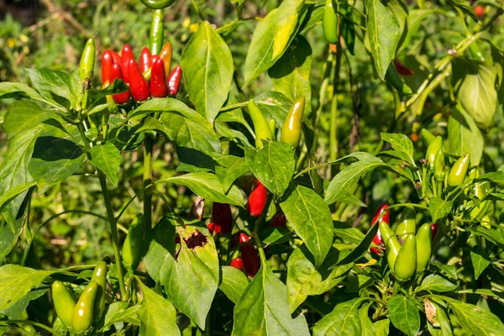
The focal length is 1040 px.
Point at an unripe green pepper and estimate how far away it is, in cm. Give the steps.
Location: (102, 288)
Edges: (97, 318), (101, 261)
Size in the image = sqrt((101 - 97)^2 + (318 - 261)^2) = 57 px
True size ≈ 4.5 cm
Depth = focal length * true size / size in the image = 1040 * 4.5 / 57 = 82.1 cm
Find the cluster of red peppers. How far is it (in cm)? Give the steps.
Location: (144, 69)
Edges: (112, 95), (170, 49)
Size in the image = sqrt((170 - 112)^2 + (95 - 49)^2) = 74 px
True size ≈ 6.2 cm
Depth = focal length * true size / size in the image = 1040 * 6.2 / 74 = 87.1 cm
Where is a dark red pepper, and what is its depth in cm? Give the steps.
Location: (378, 233)
Edges: (375, 254), (385, 203)
Size in the image = sqrt((385 - 375)^2 + (254 - 203)^2) = 52 px
True size ≈ 4.5 cm
Depth = focal length * true size / size in the image = 1040 * 4.5 / 52 = 90.0 cm
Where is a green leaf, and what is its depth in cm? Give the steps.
Location: (184, 265)
Edges: (166, 214), (204, 328)
Size in the image = sqrt((204 - 166)^2 + (328 - 214)^2) = 120 px
True size ≈ 9.6 cm
Depth = focal length * true size / size in the image = 1040 * 9.6 / 120 = 83.2 cm
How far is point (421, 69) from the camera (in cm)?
116.9
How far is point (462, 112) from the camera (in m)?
1.089
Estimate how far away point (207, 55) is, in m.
0.914
